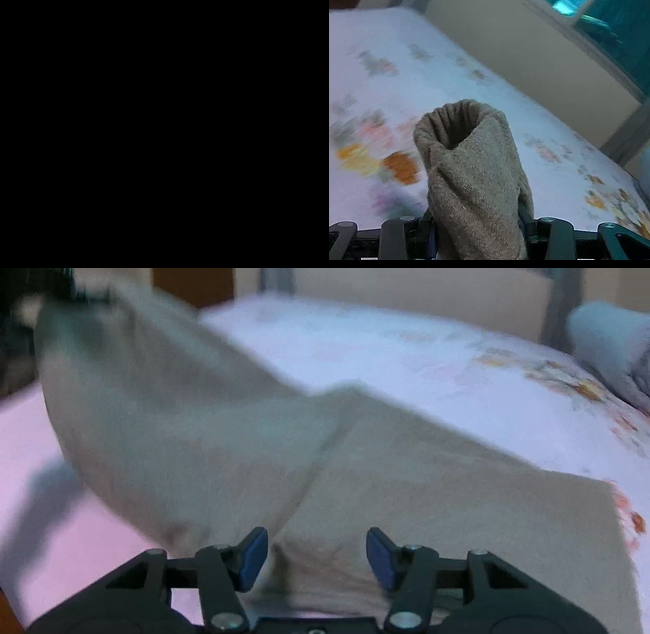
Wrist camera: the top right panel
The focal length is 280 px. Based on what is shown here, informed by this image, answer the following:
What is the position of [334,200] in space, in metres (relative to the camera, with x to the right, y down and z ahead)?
(-0.148, 0.068, 0.236)

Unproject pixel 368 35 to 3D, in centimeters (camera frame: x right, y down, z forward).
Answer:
(-30.2, -24.1, 63.9)

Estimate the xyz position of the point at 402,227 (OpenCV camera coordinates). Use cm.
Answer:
(-3.1, 3.5, 9.4)

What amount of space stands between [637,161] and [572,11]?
108.6 cm

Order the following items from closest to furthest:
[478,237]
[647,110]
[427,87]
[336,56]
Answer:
[478,237] → [336,56] → [427,87] → [647,110]

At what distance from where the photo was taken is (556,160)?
2.490 ft

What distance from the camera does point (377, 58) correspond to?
0.57m

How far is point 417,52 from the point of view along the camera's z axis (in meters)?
0.79

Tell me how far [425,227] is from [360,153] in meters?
0.25

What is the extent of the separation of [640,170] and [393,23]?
1335 millimetres

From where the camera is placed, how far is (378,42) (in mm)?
642

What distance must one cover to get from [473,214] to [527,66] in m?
1.62

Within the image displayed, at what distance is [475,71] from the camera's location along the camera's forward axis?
1.05 m

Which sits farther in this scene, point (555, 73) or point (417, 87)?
point (555, 73)

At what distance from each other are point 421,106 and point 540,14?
4.259 feet

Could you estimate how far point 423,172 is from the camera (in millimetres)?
374

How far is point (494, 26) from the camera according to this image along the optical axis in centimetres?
158.0

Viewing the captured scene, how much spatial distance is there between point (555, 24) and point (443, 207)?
5.460 ft

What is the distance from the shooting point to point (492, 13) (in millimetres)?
1556

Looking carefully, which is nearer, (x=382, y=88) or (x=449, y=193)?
(x=449, y=193)

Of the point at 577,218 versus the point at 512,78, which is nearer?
the point at 577,218

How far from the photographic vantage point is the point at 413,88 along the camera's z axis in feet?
1.86

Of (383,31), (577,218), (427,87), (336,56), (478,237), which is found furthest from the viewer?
(383,31)
